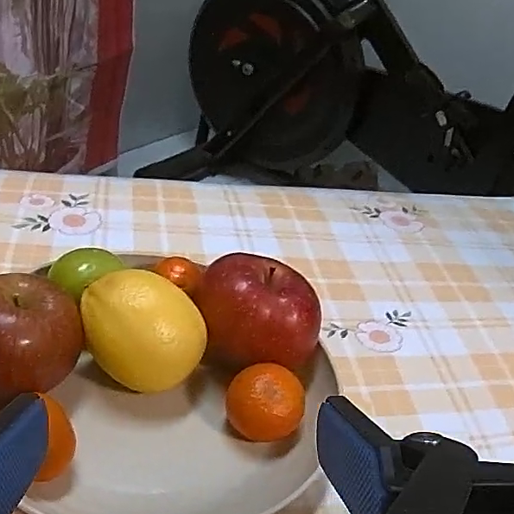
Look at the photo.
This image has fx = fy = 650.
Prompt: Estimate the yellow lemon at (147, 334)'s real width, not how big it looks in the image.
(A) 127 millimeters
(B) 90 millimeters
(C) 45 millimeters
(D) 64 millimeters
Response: (D) 64 millimeters

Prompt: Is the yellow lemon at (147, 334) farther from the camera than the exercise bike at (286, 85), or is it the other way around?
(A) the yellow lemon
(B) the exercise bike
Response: (B) the exercise bike

